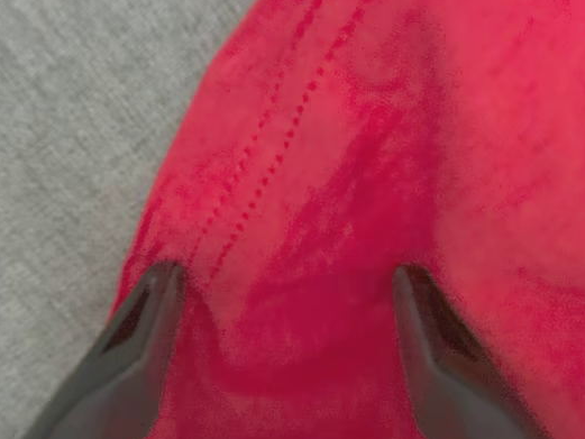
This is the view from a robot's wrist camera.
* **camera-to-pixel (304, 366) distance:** 100 millimeters
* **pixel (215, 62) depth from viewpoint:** 82 millimeters
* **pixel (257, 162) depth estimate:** 88 millimeters
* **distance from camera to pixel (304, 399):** 101 millimeters
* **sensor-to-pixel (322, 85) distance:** 84 millimeters
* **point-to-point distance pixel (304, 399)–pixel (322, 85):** 56 millimeters
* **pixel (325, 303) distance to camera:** 98 millimeters
